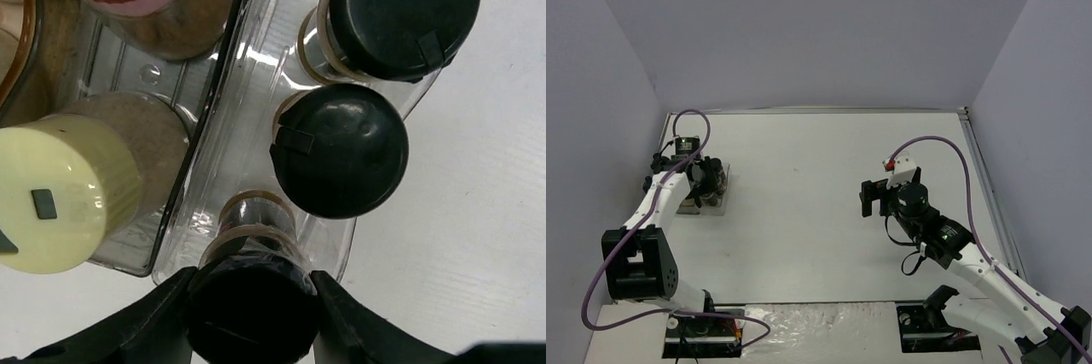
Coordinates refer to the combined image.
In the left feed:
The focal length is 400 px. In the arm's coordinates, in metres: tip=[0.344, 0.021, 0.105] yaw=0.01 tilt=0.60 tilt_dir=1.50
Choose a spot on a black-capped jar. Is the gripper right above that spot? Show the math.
Black-capped jar: pixel (251, 322)
Going straight down, the gripper lands at: (255, 277)
Gap right in the picture ≈ -0.002 m
Gap up in the picture ≈ 0.000 m
Picture right, in the arm's axes = (cos(yaw), sin(yaw)) = (cos(0.01), sin(0.01)) = (1.000, 0.010)
Picture up, in the arm's axes = (-sin(yaw), cos(yaw)) = (-0.010, 1.000)
Move = gap right · picture right + gap up · picture up = -0.002 · (1.000, 0.010) + 0.000 · (-0.010, 1.000) = (-0.002, 0.000) m
Target = tip + move = (0.344, 0.021) + (-0.002, 0.000) = (0.342, 0.021) m
Distance to move = √((-0.002)² + 0.000²) = 0.002 m
Lined up (within 0.02 m)? 0.002 < 0.02, so yes
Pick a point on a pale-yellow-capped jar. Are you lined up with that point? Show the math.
Pale-yellow-capped jar: pixel (47, 195)
Going straight down, the gripper lands at: (255, 277)
Gap right in the picture ≈ -0.062 m
Gap up in the picture ≈ 0.036 m
Picture right, in the arm's axes = (cos(yaw), sin(yaw)) = (cos(0.01), sin(0.01)) = (1.000, 0.010)
Picture up, in the arm's axes = (-sin(yaw), cos(yaw)) = (-0.010, 1.000)
Move = gap right · picture right + gap up · picture up = -0.062 · (1.000, 0.010) + 0.036 · (-0.010, 1.000) = (-0.062, 0.035) m
Target = tip + move = (0.344, 0.021) + (-0.062, 0.035) = (0.282, 0.056) m
Distance to move = √((-0.062)² + 0.035²) = 0.071 m
Lined up (within 0.02 m)? 0.071 ≥ 0.02, so no
